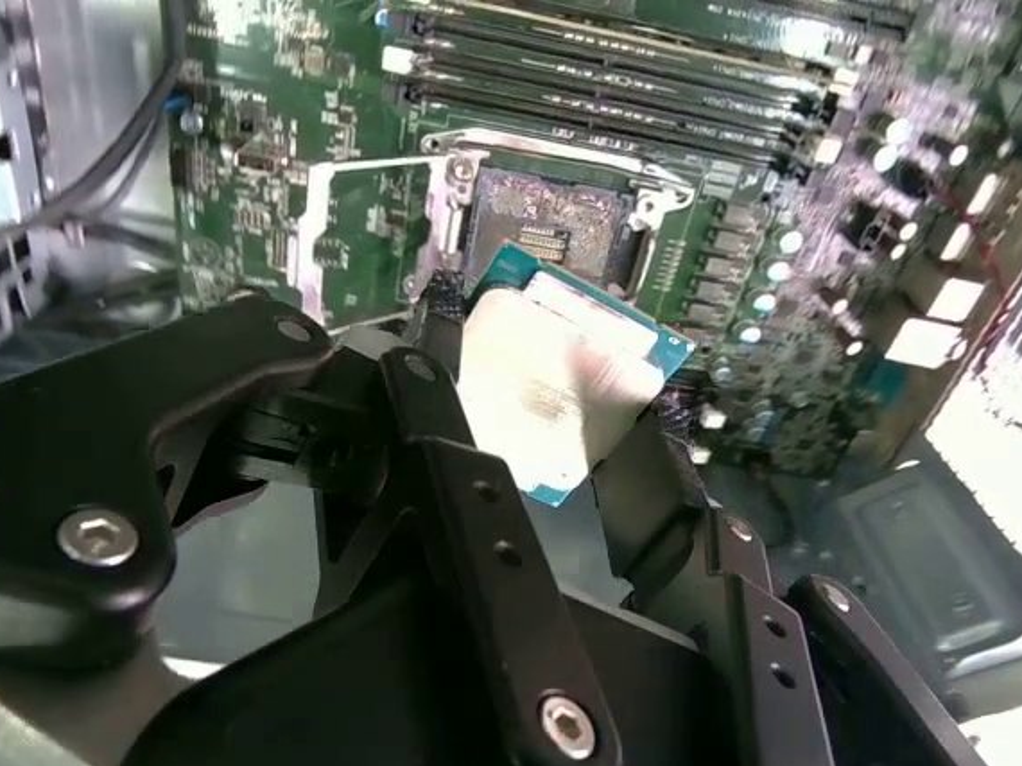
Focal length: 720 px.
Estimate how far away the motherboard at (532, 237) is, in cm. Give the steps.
True span: about 31.0 cm
Edge pixels: (180, 237), (997, 237)
Span in pixels = 997 - 180 = 817 px
Distance from the camera = focal length * true span / span in pixels = 720 * 31.0 / 817 = 27.3 cm
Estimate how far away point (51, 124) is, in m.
0.271
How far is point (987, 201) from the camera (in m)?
0.252
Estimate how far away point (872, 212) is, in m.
0.265
